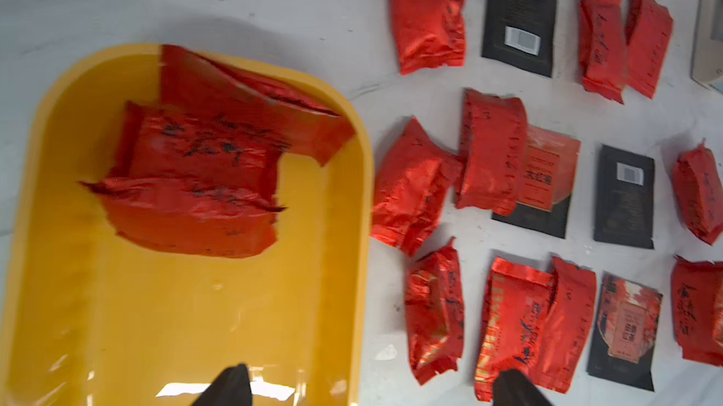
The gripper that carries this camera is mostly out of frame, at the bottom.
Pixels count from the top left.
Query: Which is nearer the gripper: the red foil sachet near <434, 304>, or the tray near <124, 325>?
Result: the red foil sachet
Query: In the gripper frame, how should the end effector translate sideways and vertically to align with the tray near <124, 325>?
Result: left 15.5 cm; down 8.9 cm
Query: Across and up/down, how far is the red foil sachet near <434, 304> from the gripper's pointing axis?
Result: right 4.2 cm; down 10.6 cm
